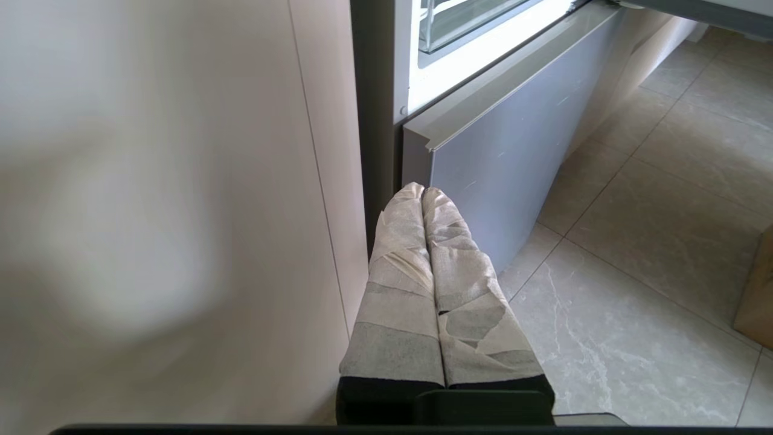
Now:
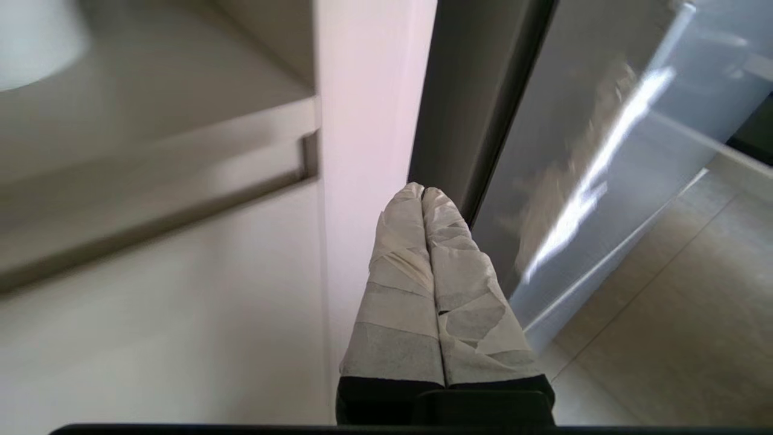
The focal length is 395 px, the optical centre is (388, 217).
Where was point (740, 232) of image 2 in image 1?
[705, 106]
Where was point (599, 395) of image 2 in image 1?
[592, 263]
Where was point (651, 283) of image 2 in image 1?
[627, 162]
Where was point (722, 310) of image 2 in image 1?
[695, 175]
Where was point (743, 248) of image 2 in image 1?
[709, 119]
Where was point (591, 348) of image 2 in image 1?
[579, 225]
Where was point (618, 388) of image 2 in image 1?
[608, 255]
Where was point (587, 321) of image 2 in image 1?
[571, 203]
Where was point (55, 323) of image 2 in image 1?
out of view
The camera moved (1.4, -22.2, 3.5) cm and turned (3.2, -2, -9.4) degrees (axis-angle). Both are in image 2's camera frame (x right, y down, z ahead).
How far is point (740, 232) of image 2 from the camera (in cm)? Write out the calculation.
Same point in image 1: (705, 106)
Lens distortion: small
Corrected for the turn = (705, 106) rotated by (-3.2, 2, 9.4) degrees = (737, 181)
Shift in y = 181 - 232 = -51 px
Pixels from centre = 181 - 217 = -36 px
Depth = (focal length * move down - pixels from centre * move ahead) / shift = (395 * (-22.2) - (-36) * 3.5) / (-51) = (-8769 - (-126)) / (-51) = -8643 / (-51) = 169.5 cm
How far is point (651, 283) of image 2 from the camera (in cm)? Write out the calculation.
Same point in image 1: (627, 162)
Lens distortion: small
Corrected for the turn = (627, 162) rotated by (-3.2, 2, 9.4) degrees = (649, 225)
Shift in y = 225 - 283 = -58 px
Pixels from centre = 225 - 217 = 8 px
Depth = (focal length * move down - pixels from centre * move ahead) / shift = (395 * (-22.2) - 8 * 3.5) / (-58) = (-8769 - 28) / (-58) = -8797 / (-58) = 151.7 cm
